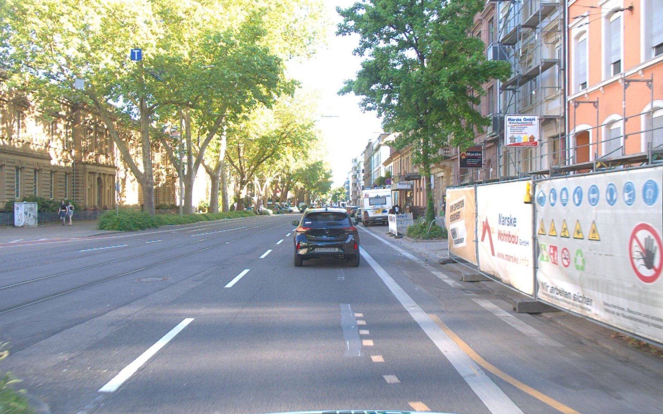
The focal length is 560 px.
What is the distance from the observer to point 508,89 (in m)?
25.9

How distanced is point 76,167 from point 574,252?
5160cm

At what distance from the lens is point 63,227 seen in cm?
3874

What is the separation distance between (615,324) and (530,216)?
2.59 metres

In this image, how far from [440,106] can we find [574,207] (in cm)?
1883

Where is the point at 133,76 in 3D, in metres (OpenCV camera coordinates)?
(-12.93, -7.70, 35.44)

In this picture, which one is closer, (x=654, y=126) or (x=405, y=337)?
(x=405, y=337)

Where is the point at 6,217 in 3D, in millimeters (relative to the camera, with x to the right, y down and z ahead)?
(-24258, 955, 40880)

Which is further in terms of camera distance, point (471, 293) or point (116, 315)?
point (471, 293)

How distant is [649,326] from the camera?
19.7 ft

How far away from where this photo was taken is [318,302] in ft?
29.5

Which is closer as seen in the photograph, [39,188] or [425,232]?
[425,232]

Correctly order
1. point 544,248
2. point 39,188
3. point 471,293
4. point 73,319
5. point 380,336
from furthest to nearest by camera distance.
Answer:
point 39,188, point 471,293, point 544,248, point 73,319, point 380,336

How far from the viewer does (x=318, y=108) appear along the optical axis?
73308 millimetres

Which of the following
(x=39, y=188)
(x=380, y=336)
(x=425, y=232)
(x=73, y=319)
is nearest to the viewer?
(x=380, y=336)

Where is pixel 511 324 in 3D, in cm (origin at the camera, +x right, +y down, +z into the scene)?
(234, 155, 748)

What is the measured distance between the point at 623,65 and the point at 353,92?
11.9 metres

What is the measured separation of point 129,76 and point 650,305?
34503 millimetres

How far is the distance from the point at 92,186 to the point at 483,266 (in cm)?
4971

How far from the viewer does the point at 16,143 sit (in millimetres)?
42146

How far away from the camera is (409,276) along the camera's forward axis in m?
12.6

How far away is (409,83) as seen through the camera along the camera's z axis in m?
22.8

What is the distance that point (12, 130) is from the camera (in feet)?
137
